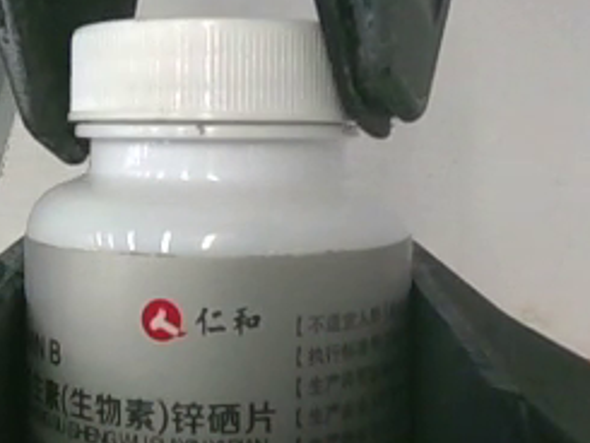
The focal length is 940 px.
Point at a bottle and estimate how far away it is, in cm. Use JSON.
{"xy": [217, 287], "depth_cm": 10.2}
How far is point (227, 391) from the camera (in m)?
0.102
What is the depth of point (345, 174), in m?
0.117
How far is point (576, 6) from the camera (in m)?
0.376
